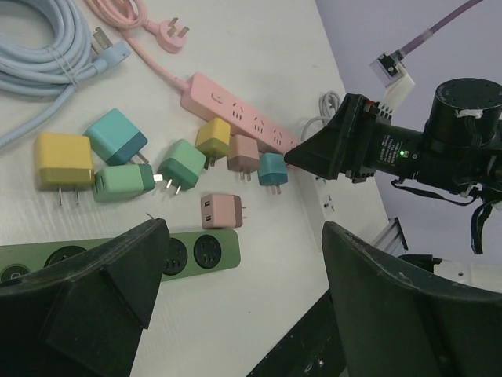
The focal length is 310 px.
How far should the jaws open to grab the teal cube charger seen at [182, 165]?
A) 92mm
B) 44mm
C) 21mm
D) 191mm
B
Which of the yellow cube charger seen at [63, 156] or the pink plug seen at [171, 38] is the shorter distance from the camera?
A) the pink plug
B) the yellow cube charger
B
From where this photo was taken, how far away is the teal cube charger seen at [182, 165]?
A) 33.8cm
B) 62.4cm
A
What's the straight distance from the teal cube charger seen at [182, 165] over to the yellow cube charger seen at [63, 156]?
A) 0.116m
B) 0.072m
A
